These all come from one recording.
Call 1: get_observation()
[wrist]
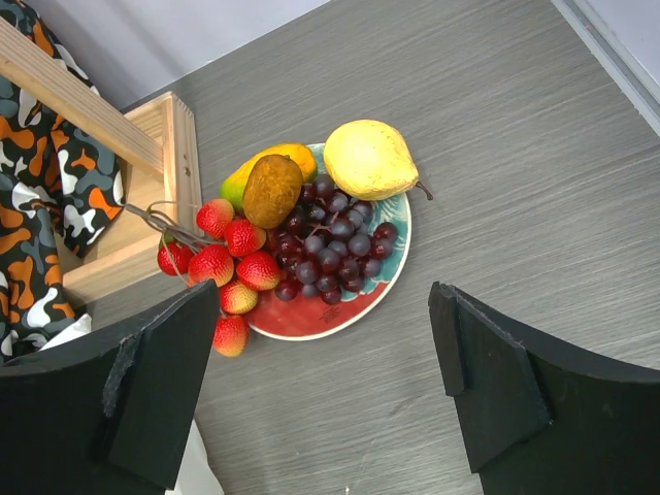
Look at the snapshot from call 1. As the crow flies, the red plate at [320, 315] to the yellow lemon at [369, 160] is 15 cm.
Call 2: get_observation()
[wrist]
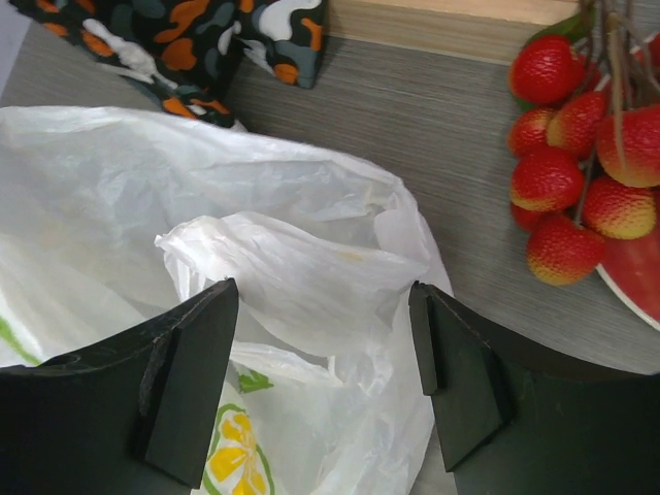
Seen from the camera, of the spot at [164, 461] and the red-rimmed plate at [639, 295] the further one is the red-rimmed plate at [639, 295].
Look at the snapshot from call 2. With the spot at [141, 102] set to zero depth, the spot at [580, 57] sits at -21 cm.
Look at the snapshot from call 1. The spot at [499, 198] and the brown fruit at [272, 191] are 21 cm apart.
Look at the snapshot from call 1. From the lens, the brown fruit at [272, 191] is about 35 cm away.
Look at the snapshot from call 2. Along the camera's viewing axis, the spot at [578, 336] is 25 cm out.
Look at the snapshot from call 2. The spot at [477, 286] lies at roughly 28 cm from the camera.
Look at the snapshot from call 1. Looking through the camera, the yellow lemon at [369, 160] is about 34 cm away.
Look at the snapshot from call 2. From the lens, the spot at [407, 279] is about 15 cm away.
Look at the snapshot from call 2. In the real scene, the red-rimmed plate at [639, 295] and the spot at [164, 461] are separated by 25 cm, point to point.
